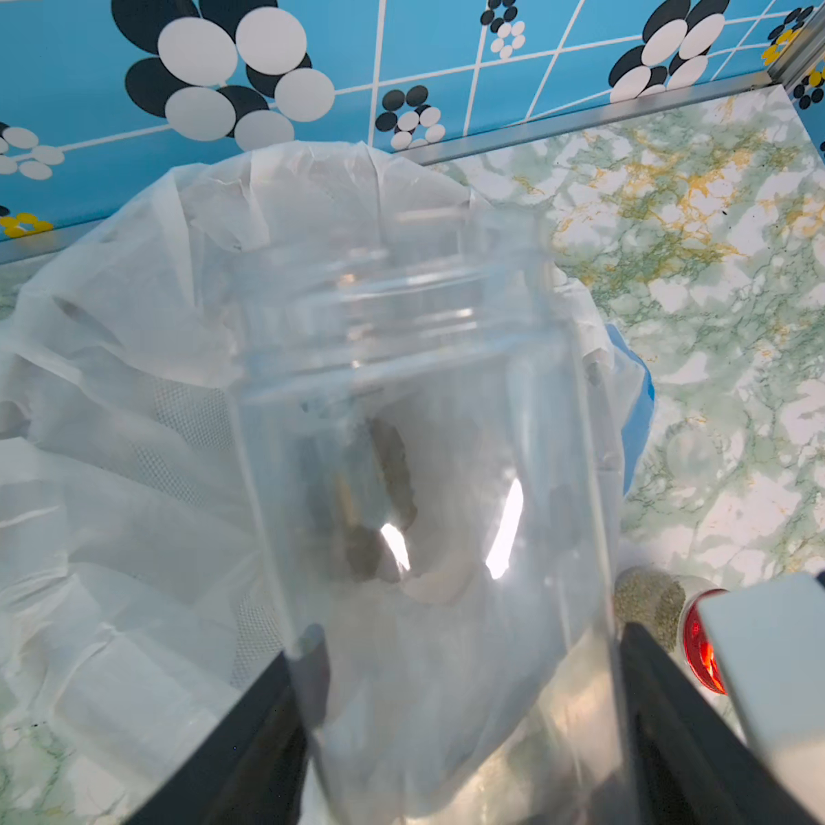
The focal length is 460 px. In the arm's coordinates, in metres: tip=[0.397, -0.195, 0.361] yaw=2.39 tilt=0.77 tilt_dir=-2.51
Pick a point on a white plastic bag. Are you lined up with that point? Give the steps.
White plastic bag: pixel (102, 511)
Going straight down, the gripper lands at: (393, 559)
Offset right in the image ~ -0.116 m
Offset up in the image ~ 0.029 m
Image right, in the arm's axes = (cos(yaw), sin(yaw)) = (cos(2.39), sin(2.39)) = (-0.731, 0.683)
Image up, in the arm's axes = (-sin(yaw), cos(yaw)) = (-0.683, -0.731)
Move = offset right * image right + offset up * image up = -0.116 * (-0.731, 0.683) + 0.029 * (-0.683, -0.731) = (0.065, -0.100) m
Target = tip + move = (0.397, -0.195) + (0.065, -0.100) = (0.462, -0.295) m
Distance to move = sqrt(0.065**2 + (-0.100)**2) = 0.119 m
Lined up (within 0.02 m)? 0.119 >= 0.02, so no
